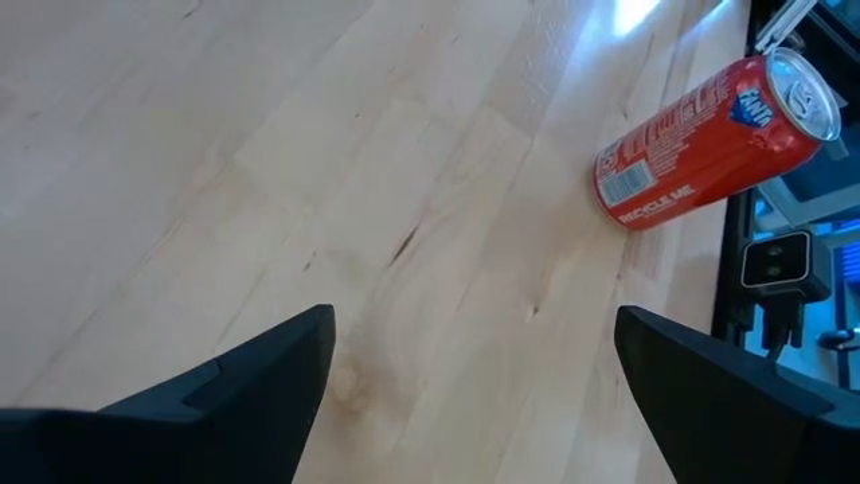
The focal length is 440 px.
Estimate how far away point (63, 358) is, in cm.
16.6
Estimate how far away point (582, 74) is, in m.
0.346
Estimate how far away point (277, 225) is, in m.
0.213
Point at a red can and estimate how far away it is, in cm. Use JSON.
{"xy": [747, 127], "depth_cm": 21.3}
